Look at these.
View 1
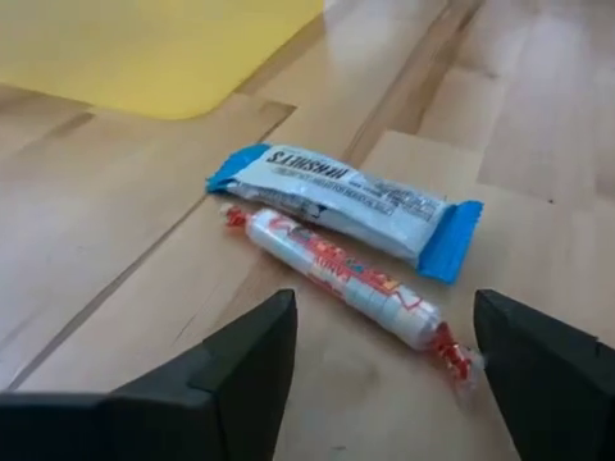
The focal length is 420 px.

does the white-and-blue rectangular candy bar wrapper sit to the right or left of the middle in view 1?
Right.
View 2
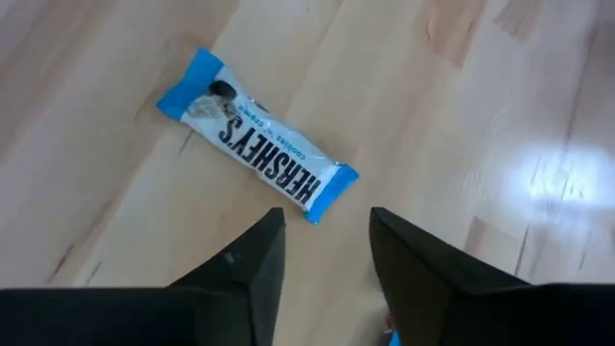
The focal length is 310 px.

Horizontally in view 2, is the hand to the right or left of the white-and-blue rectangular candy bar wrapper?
Right.
